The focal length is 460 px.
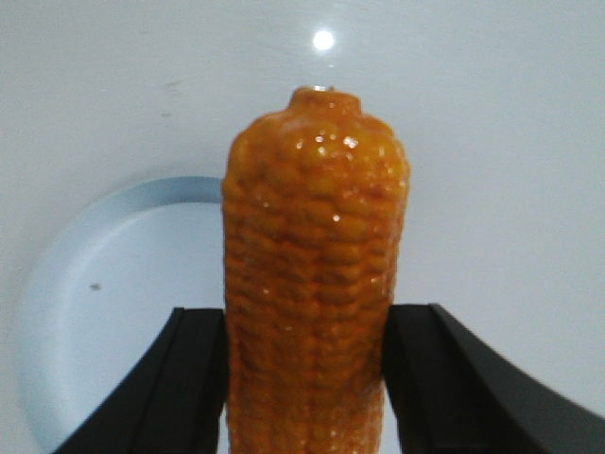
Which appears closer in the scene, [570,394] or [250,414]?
[250,414]

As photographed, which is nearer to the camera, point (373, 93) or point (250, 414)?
point (250, 414)

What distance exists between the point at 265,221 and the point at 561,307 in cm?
22.7

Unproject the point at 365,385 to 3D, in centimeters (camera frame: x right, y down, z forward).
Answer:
(1.5, 3.9, 10.8)

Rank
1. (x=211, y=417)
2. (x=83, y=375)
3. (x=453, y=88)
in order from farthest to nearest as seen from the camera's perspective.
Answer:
(x=453, y=88), (x=83, y=375), (x=211, y=417)

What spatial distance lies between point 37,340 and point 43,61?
0.156 meters

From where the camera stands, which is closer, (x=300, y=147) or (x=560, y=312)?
(x=300, y=147)

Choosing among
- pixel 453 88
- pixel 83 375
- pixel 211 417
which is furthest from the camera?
pixel 453 88

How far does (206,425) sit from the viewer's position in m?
0.086

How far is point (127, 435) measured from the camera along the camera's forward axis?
0.072m

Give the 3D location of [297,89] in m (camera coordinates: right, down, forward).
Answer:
(-0.001, -0.073, 0.270)

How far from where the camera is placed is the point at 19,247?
25.9cm

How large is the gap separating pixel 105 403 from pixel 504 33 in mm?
284

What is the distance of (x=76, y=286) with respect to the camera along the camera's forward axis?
255 mm

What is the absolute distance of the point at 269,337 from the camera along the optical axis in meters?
0.102

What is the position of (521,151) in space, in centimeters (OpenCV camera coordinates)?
(12.7, -3.7, 26.8)

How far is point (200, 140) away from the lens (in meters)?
0.266

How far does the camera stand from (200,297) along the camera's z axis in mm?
255

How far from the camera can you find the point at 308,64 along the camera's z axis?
0.891ft

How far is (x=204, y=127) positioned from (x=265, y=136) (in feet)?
0.596

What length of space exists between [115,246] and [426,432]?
0.217m

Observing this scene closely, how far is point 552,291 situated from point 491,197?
0.201 ft

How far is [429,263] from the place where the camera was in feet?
0.852
